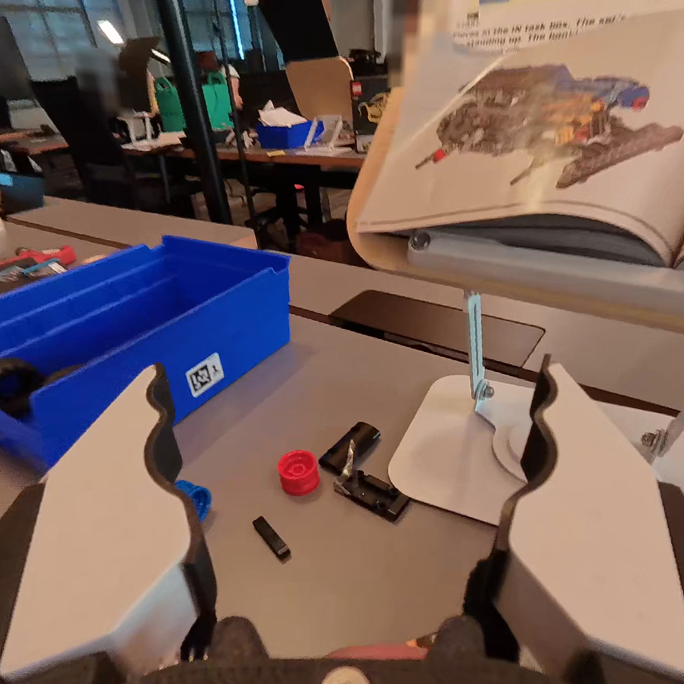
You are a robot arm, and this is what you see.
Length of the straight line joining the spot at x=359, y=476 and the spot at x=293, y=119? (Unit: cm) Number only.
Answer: 232.7
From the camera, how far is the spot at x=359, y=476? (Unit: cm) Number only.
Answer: 32.8
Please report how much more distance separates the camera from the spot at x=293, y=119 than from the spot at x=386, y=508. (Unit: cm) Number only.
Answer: 202.2
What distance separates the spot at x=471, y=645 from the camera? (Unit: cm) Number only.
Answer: 5.2
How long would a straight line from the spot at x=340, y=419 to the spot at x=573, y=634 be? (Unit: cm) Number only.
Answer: 35.0
